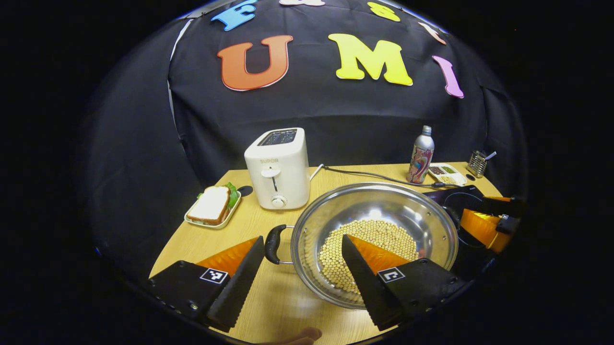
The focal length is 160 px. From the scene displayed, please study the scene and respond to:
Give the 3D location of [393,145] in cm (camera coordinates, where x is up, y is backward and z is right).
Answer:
(14.6, -58.1, 37.9)

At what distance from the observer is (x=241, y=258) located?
0.095 meters

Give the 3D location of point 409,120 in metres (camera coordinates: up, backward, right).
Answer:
(0.274, -0.520, 0.453)

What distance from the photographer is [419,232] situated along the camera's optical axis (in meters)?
0.204

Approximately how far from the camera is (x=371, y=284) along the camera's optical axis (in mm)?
66

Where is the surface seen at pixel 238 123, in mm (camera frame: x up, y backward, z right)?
(227, -518, -259)

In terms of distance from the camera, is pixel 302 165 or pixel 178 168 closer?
pixel 302 165

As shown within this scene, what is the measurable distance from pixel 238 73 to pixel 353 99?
456 millimetres

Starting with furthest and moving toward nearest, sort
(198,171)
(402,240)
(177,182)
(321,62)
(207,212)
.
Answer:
(198,171), (177,182), (321,62), (207,212), (402,240)

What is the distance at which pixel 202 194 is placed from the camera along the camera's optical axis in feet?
1.081

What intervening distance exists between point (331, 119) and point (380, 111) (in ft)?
0.673

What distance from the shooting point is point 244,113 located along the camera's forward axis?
0.501m

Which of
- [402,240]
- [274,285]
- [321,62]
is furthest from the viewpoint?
[321,62]

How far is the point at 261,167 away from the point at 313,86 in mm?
412

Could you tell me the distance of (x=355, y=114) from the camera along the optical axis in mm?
520

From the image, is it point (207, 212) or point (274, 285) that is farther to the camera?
point (207, 212)

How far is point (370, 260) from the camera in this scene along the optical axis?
0.091 m

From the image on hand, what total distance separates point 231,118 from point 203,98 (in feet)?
0.588

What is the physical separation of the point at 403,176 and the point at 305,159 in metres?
0.317

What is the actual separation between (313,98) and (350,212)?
1.483ft

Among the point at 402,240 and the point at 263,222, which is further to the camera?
the point at 263,222

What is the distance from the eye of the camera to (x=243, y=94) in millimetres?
459

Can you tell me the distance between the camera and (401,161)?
0.625 m
